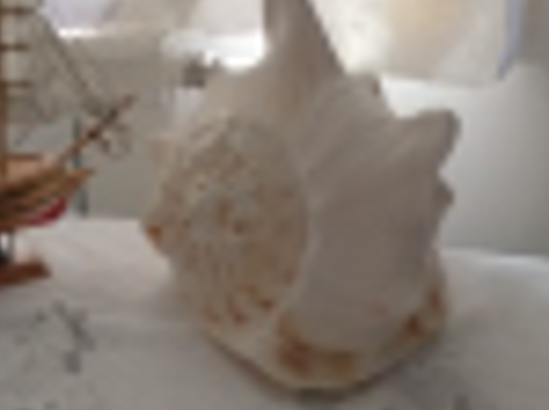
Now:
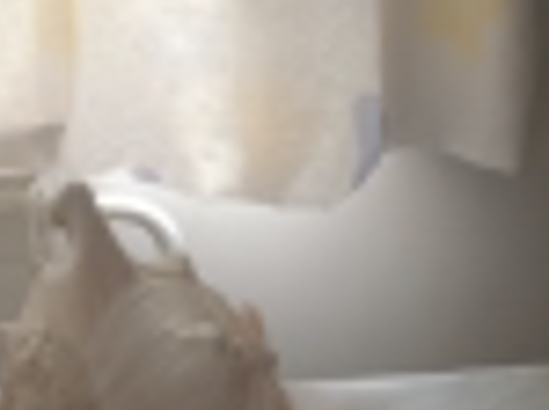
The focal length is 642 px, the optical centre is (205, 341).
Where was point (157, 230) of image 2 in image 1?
hidden
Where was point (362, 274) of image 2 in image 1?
[480, 180]
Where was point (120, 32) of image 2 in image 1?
out of view
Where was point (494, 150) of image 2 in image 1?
out of view
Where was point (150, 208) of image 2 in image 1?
hidden
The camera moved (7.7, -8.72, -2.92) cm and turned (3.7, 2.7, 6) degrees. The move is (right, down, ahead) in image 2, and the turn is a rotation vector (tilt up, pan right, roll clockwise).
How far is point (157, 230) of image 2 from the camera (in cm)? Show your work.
Match in image 1: hidden, so can't triangulate
Estimated depth: about 62.6 cm
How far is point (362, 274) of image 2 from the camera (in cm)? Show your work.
Match in image 1: (480, 180)
Lens distortion: too large to triangulate
Estimated depth: about 68.8 cm
